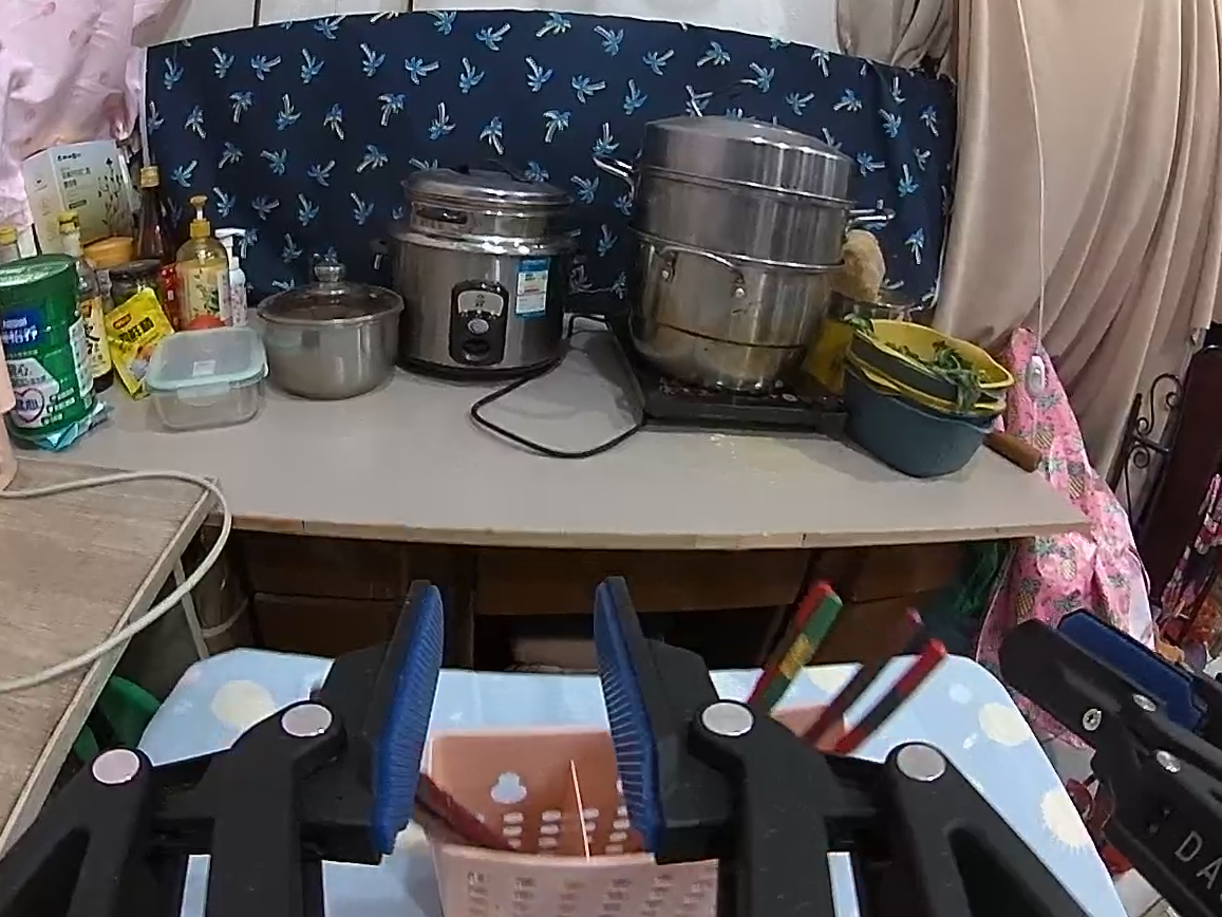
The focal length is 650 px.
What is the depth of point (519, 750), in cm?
25.2
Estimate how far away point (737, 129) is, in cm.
64.8
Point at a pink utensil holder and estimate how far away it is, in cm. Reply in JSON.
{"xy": [572, 867], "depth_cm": 19.4}
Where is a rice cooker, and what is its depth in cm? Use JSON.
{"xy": [488, 276], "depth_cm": 78.2}
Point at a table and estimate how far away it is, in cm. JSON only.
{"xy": [620, 471], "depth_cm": 67.5}
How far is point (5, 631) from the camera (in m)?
0.340
